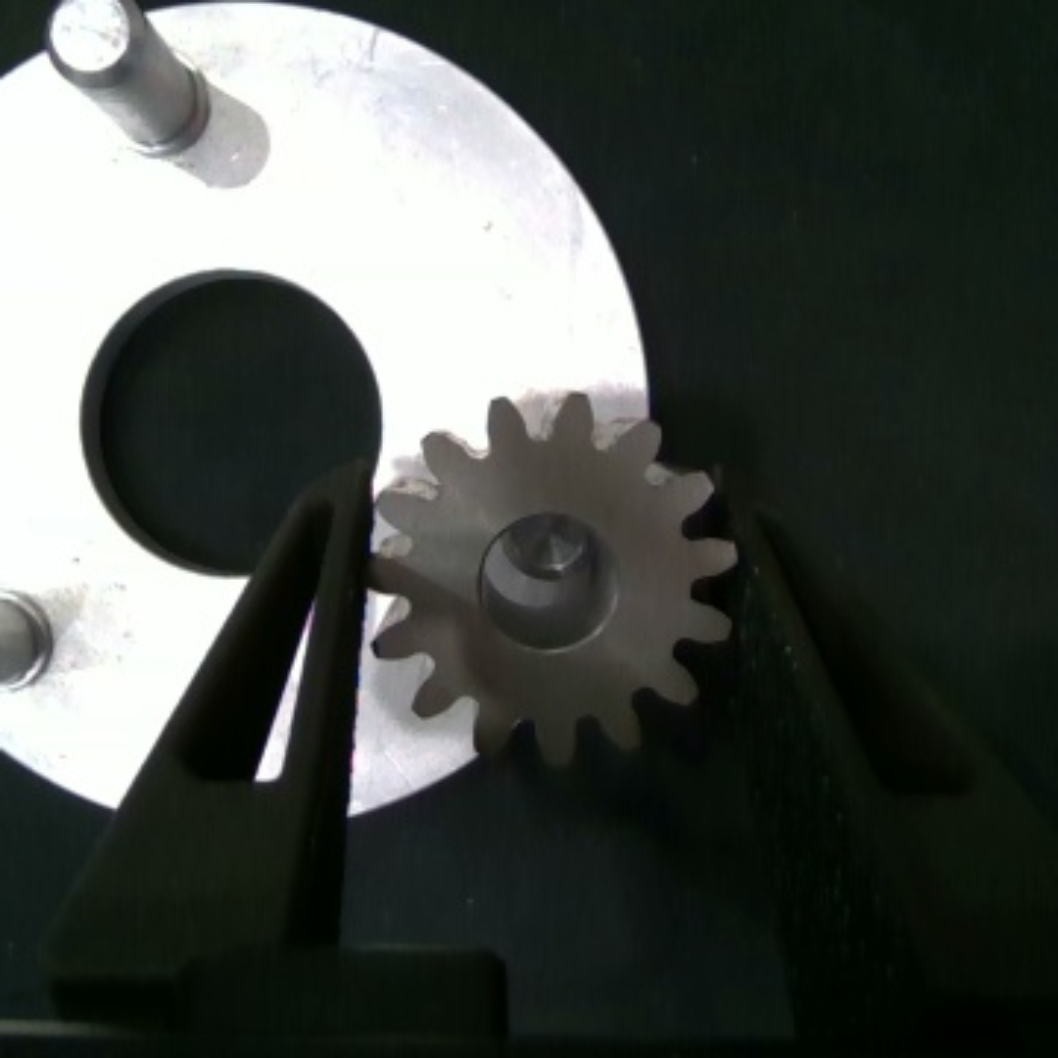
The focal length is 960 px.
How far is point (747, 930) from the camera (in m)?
0.165
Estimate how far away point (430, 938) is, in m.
0.167
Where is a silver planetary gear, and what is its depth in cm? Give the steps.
Pixel: (589, 603)
Edge pixels: (553, 412), (553, 762)
Apparent span = 762 - 412 = 350 px
Physical span ~ 4.1 cm
Distance = focal length * physical span / apparent span = 960 * 4.1 / 350 = 11.2 cm
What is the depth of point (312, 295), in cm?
15.5
